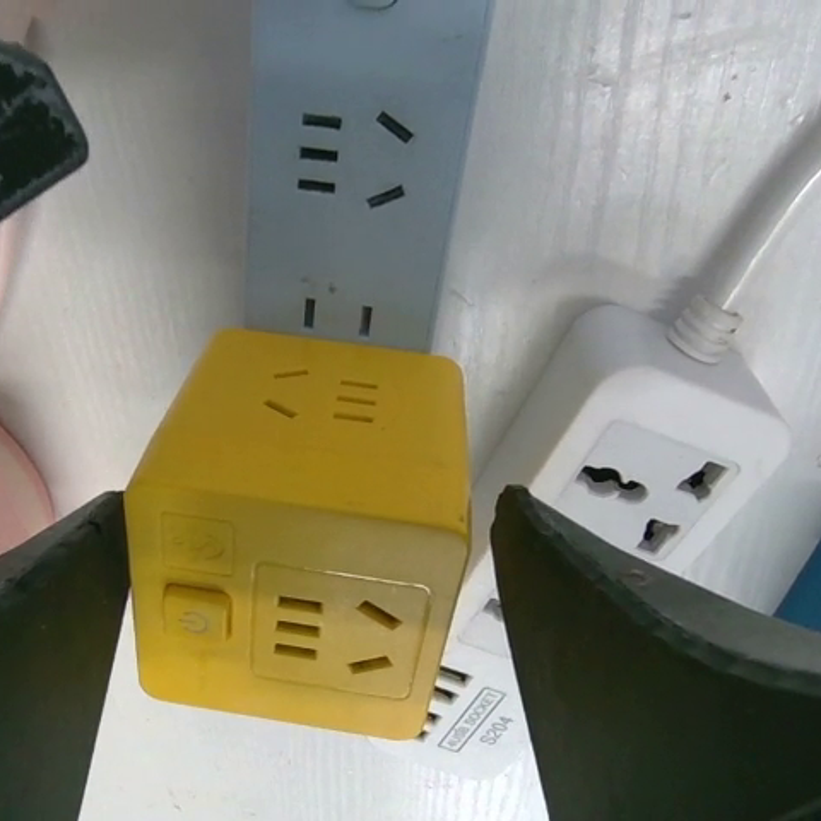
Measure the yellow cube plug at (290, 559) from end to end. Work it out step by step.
Physical span ≈ 7.7 cm
Edge pixels: (265, 717), (327, 341)
Span in the image = √((327 − 265)² + (717 − 341)²) = 381 px
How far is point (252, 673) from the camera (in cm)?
13.4
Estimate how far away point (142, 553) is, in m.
0.126
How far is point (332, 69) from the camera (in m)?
0.138
